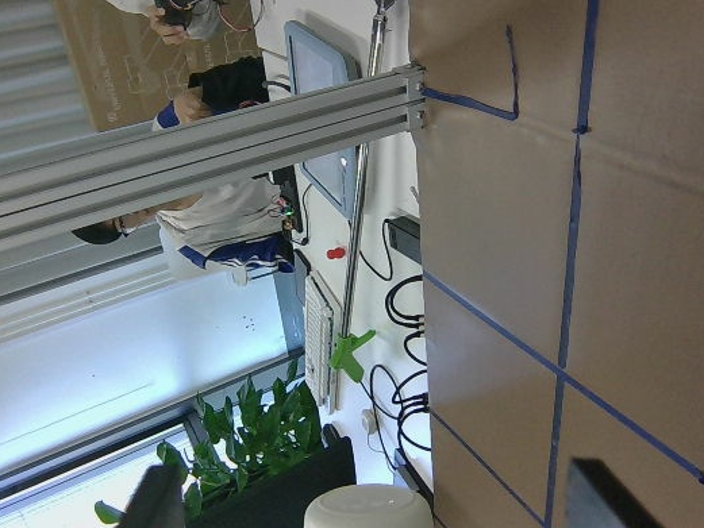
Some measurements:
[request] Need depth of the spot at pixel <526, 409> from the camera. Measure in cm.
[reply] The spot at pixel <526, 409> sits about 71.6 centimetres away.
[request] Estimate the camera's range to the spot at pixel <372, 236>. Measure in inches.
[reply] Maybe 42.7 inches.
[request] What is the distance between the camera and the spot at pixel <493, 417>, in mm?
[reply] 786 millimetres or so.
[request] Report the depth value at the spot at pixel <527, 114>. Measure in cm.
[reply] It's about 55.3 centimetres away.
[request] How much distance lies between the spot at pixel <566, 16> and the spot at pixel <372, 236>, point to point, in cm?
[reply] 63.2 centimetres or so.
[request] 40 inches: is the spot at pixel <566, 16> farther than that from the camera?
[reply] No.
